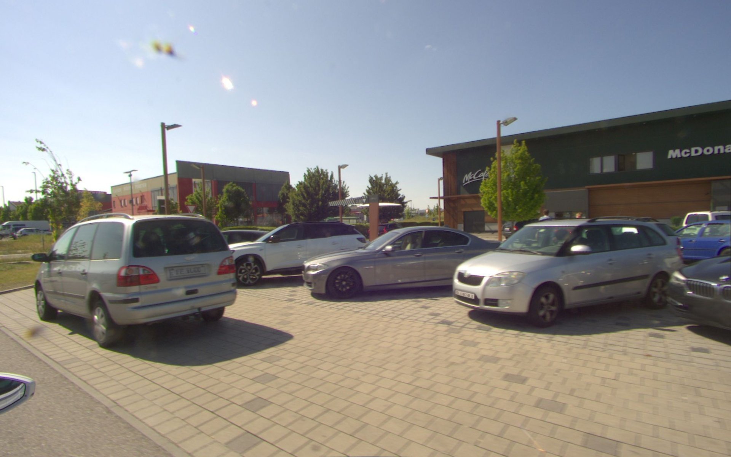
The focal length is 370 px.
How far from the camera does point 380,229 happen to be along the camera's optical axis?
28049 millimetres

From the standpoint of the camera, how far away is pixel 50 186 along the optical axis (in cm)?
1908

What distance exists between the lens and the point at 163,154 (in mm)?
16656

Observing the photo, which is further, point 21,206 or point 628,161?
point 21,206

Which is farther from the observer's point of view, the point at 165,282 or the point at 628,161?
the point at 628,161

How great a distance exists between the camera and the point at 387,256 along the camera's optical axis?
7983mm

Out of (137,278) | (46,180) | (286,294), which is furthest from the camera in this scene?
(46,180)

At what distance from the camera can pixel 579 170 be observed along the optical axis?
34420 mm

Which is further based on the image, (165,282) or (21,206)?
(21,206)

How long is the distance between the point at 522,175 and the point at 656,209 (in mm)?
21713

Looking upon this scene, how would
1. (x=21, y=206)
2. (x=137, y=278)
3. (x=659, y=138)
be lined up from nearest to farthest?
(x=137, y=278), (x=659, y=138), (x=21, y=206)

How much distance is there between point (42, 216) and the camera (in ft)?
196

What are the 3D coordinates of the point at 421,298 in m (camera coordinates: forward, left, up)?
(7.77, -1.16, -1.25)

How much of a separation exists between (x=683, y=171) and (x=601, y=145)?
622cm

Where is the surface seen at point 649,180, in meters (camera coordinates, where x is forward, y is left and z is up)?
(31.34, -23.75, 4.45)

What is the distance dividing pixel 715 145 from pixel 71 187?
142ft

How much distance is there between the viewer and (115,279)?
4.68 metres

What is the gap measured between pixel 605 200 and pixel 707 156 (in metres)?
7.37

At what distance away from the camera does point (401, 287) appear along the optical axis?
26.3ft

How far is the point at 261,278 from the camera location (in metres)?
10.3

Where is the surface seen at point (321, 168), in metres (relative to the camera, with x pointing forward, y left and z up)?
(32.30, 3.86, 5.52)

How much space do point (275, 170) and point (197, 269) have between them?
73.8 metres

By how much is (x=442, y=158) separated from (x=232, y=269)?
129 feet
